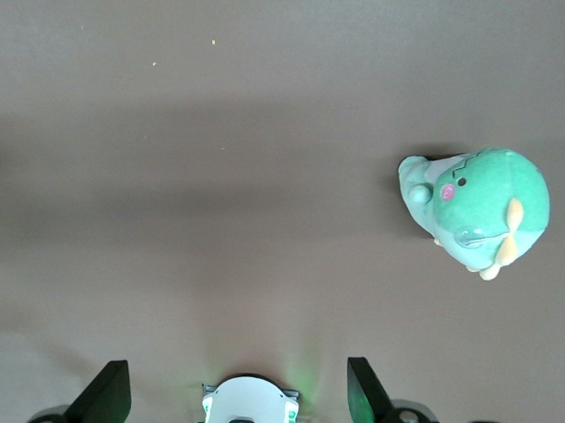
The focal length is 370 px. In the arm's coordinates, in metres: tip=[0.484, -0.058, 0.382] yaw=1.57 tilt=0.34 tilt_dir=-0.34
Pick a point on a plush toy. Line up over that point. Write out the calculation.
Plush toy: at (483, 200)
Where the gripper would land: (285, 156)
Offset right in the image ≈ 0.194 m
Offset up in the image ≈ 0.003 m
Image right, in the arm's axes = (cos(yaw), sin(yaw)) = (cos(1.57), sin(1.57)) = (0.001, 1.000)
Image up, in the arm's axes = (-sin(yaw), cos(yaw)) = (-1.000, 0.001)
Move = offset right · image right + offset up · image up = 0.194 · (0.001, 1.000) + 0.003 · (-1.000, 0.001) = (-0.003, 0.194) m
Target = tip + move = (0.484, -0.058) + (-0.003, 0.194) = (0.481, 0.136) m
Distance to move = √((-0.003)² + 0.194²) = 0.194 m
Lined up before moving (within 0.02 m)? 0.194 ≥ 0.02, so no
